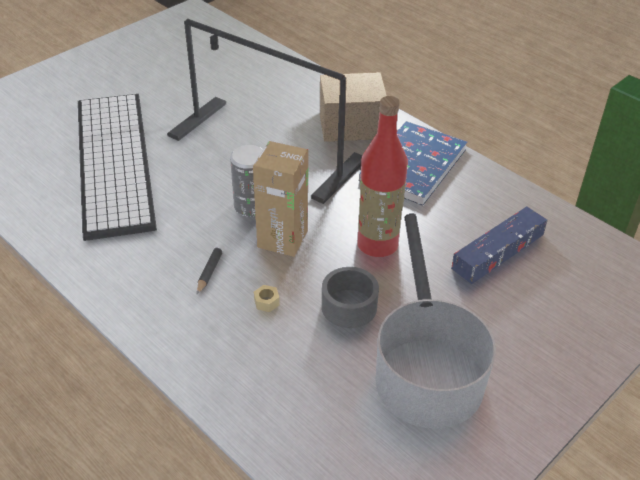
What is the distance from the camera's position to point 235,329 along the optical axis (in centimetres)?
133.2

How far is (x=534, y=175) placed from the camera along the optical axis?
3.105 m

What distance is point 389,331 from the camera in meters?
1.257

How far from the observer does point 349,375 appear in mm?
1269

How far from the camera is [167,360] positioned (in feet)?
4.216

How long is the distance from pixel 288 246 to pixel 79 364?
1244mm

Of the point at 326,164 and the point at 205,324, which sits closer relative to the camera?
the point at 205,324

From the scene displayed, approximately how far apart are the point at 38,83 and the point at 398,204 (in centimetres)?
92.8

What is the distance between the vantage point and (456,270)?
1.427 meters

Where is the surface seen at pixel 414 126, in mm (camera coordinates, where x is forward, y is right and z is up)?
(1706, 195, 234)

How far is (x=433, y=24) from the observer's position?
12.846ft

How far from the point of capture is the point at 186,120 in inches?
67.88

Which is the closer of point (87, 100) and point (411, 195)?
point (411, 195)

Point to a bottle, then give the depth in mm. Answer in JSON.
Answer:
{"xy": [382, 186], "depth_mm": 1345}

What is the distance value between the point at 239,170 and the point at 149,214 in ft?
0.637

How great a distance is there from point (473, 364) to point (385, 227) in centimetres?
27.9

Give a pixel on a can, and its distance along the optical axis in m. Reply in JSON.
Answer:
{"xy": [244, 178], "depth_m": 1.460}

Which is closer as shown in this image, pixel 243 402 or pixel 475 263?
pixel 243 402

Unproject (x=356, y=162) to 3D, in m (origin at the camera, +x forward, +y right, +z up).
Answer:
(1.630, 0.072, 0.153)
